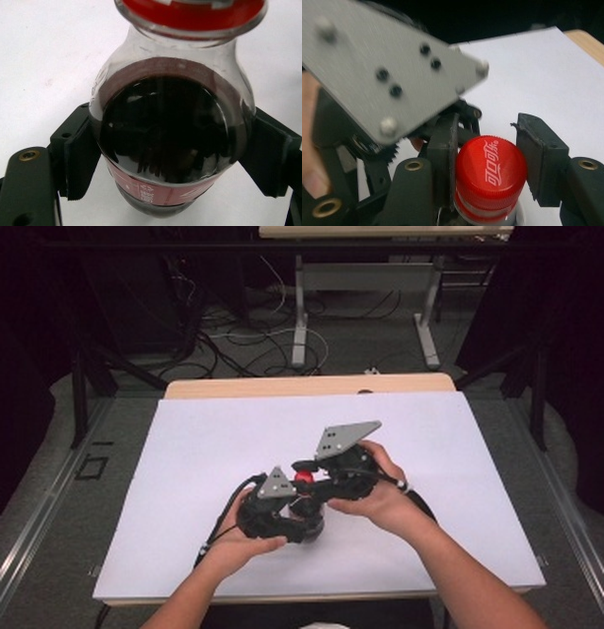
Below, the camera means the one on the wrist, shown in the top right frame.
**Estimate the red cap at pixel (489, 171)'s real width, not how big it looks in the image. I need it in cm. Number only.**
3.2

**please estimate depth for the red cap at pixel (489, 171)
I need it in cm. Number only.**
9.7

